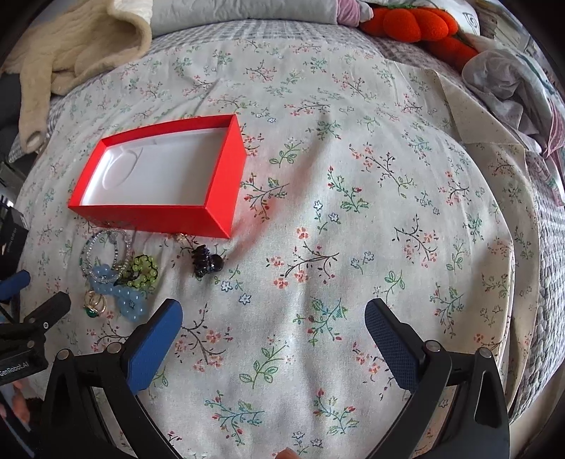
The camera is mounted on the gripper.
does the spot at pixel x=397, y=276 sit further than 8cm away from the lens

Yes.

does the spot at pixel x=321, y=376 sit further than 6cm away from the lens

Yes.

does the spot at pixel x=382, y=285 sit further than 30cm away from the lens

No.

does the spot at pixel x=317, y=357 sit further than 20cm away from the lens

No.

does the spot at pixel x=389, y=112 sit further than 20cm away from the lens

Yes.

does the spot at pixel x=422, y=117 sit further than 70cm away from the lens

No.

